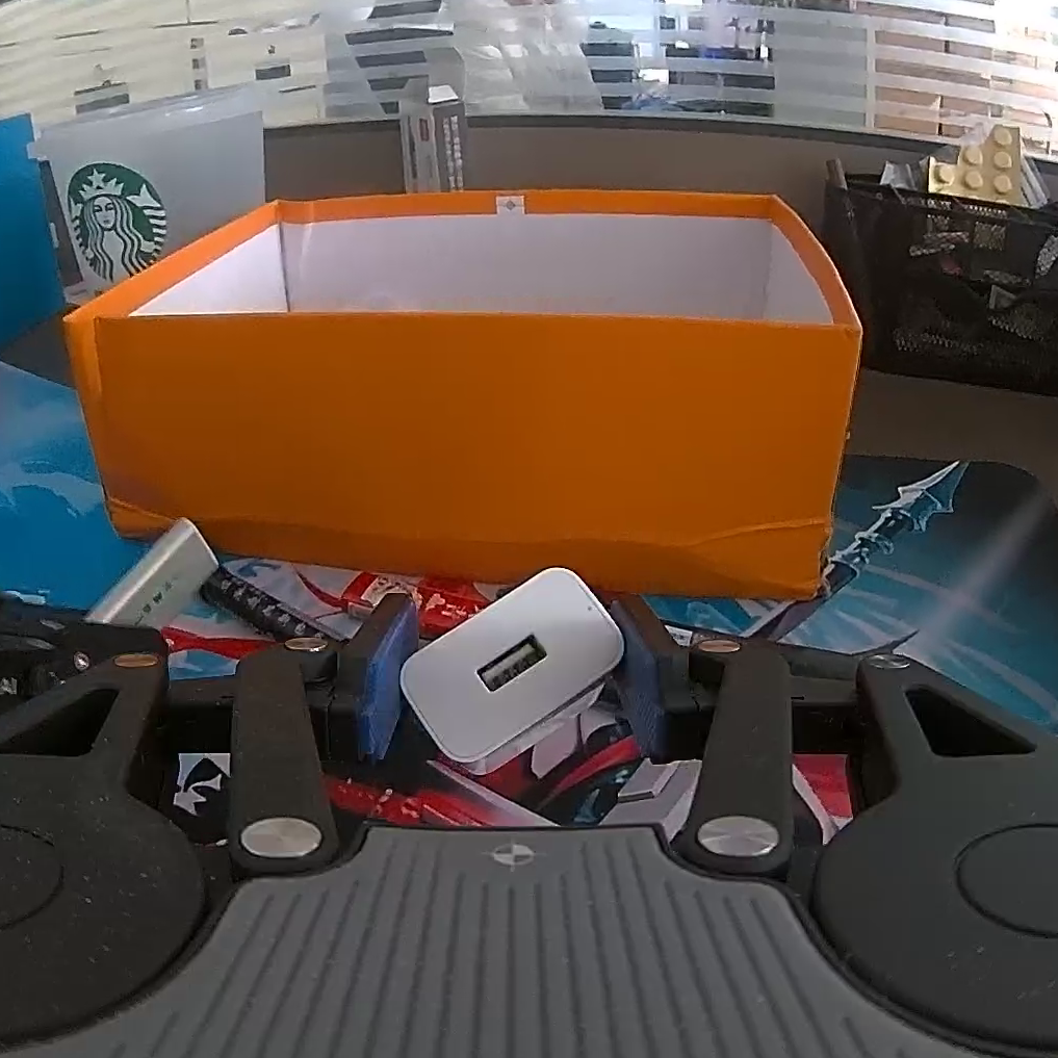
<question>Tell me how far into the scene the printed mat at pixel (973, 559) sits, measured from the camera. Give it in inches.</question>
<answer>About 10.5 in</answer>
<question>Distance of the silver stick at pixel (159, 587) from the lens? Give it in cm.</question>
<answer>About 23.6 cm</answer>
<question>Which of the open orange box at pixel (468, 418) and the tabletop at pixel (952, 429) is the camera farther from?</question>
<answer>The tabletop</answer>
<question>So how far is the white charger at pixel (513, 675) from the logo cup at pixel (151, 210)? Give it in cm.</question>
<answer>About 36.5 cm</answer>
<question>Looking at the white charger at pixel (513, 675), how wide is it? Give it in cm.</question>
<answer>About 2.2 cm</answer>
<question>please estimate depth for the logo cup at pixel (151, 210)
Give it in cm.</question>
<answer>About 38.7 cm</answer>
